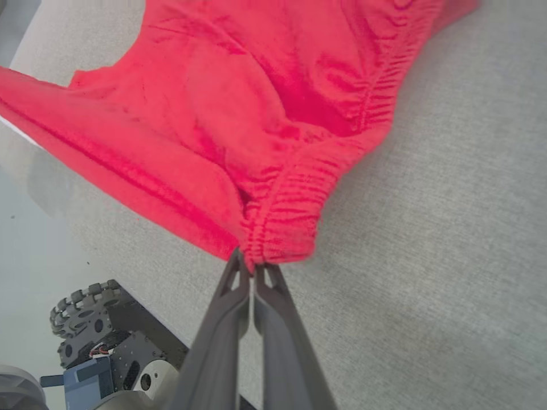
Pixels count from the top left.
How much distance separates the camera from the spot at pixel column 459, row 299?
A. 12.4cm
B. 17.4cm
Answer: A
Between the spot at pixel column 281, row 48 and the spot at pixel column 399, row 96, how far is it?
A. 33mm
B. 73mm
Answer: B
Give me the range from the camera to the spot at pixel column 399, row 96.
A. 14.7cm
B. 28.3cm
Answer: A
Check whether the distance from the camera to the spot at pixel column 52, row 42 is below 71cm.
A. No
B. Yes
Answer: B
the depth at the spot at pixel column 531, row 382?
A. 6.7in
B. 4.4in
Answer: B
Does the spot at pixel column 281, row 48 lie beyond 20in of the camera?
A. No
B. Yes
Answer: A
